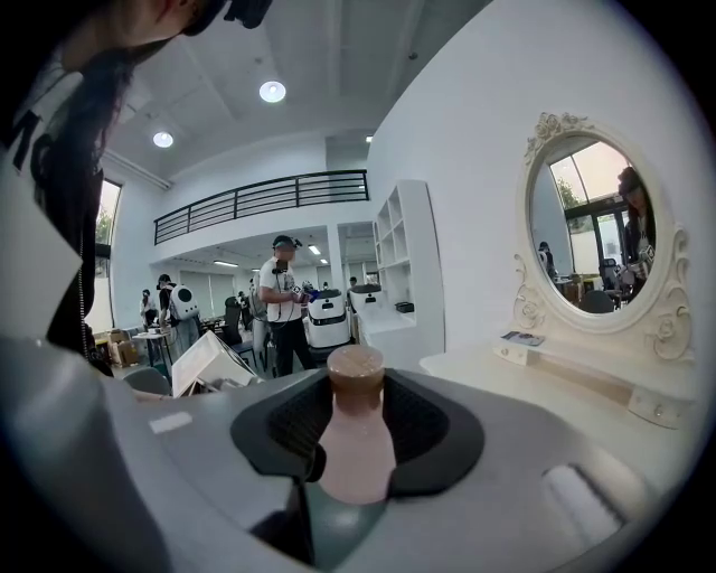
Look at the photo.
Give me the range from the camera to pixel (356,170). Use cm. 348.7 centimeters
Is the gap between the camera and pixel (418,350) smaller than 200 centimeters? Yes
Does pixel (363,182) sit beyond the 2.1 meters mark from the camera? Yes
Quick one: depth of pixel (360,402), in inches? 3.6 inches
